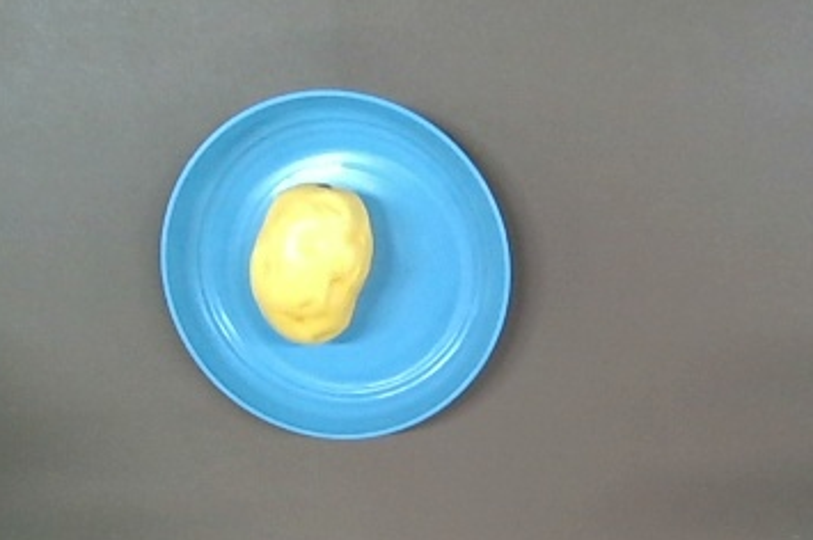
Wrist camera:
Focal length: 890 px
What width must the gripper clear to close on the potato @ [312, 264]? Maybe 6.2 centimeters.
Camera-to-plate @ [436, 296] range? That's 53.1 centimeters.
